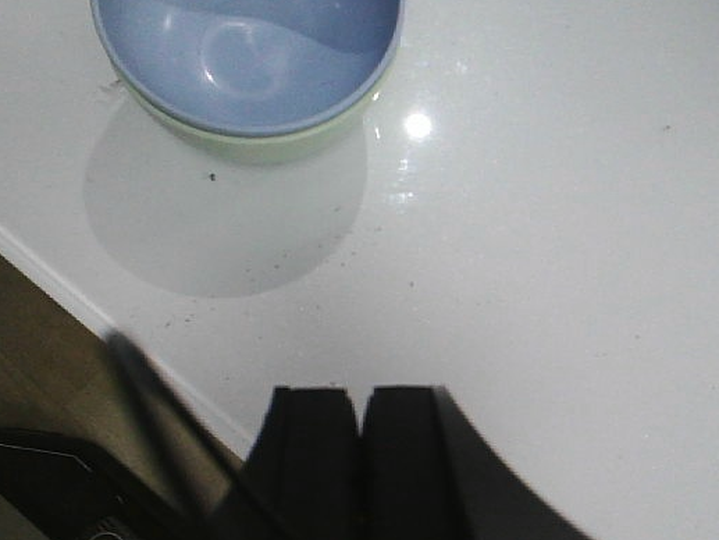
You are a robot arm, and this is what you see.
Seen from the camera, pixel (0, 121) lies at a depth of 34.6 centimetres.
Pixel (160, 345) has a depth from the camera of 31.4 centimetres.
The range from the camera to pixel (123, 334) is 31.4 centimetres.
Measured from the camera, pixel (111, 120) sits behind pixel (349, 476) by 25.9 centimetres.
